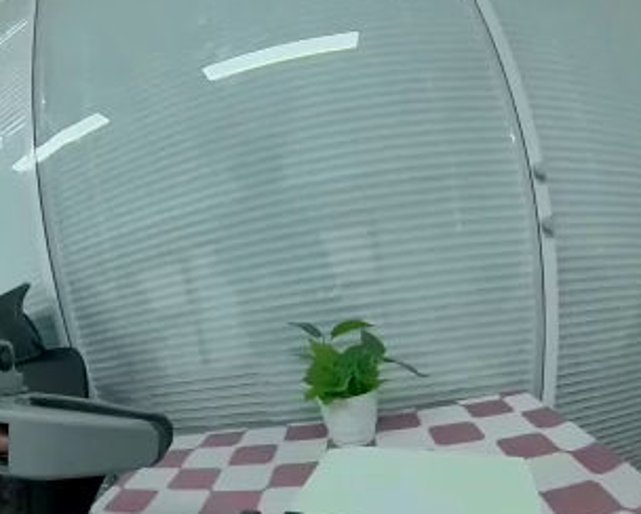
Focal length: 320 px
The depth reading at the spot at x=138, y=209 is 654 millimetres.
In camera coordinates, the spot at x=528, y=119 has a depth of 624 millimetres.
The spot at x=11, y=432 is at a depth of 79 millimetres.
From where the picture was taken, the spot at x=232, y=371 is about 630 millimetres away.
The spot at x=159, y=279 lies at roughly 645 millimetres from the camera.
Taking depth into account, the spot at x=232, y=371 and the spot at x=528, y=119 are 813 millimetres apart.
